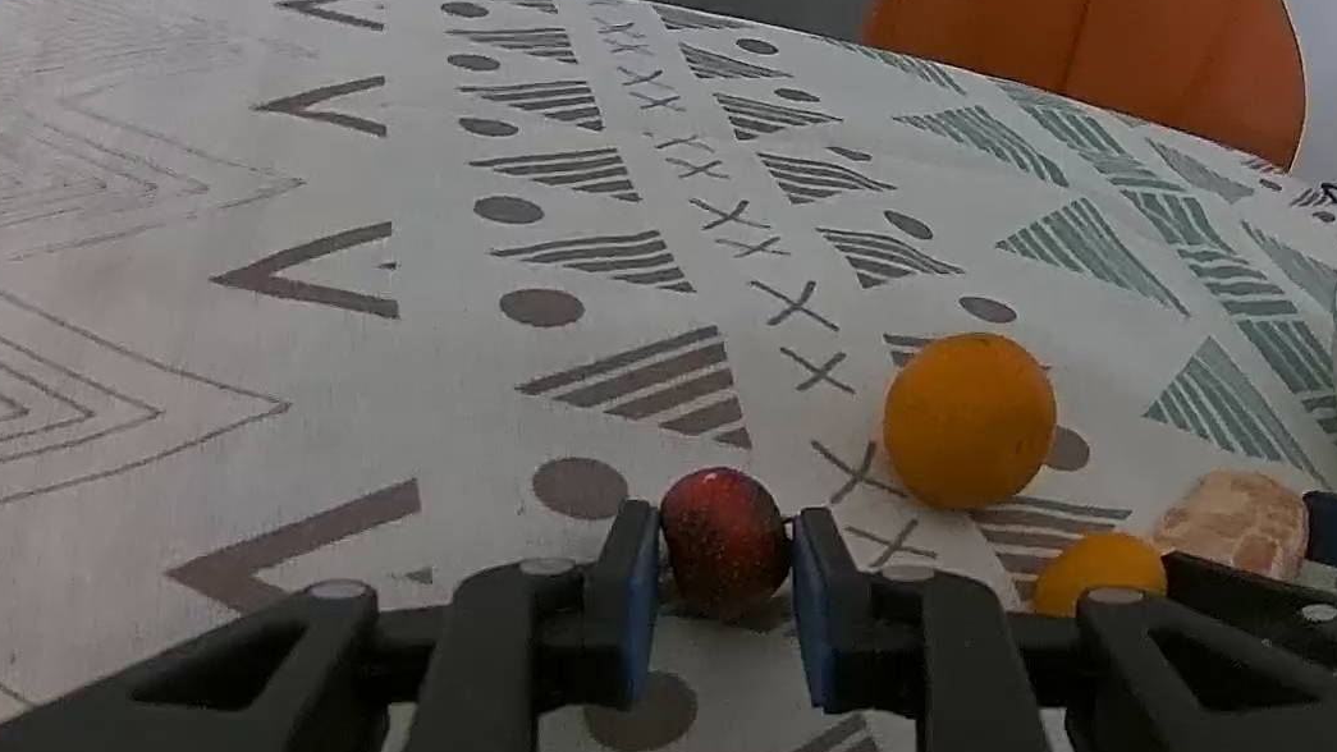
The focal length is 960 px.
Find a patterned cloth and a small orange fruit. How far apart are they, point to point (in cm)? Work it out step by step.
Patterned cloth: at (202, 285), depth ≈ 18.6 cm
Small orange fruit: at (970, 412), depth ≈ 19.0 cm
Difference across the image ≈ 16.7 cm
Depth difference = 19.0 - 18.6 = 0.4 cm
Total distance = √(difference across the image² + depth difference²) = √(16.7² + 0.4²) = 16.7 cm
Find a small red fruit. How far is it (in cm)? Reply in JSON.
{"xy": [722, 527], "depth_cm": 15.0}
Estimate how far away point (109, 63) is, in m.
0.25
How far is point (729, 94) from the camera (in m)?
0.35
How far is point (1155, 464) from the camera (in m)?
0.24
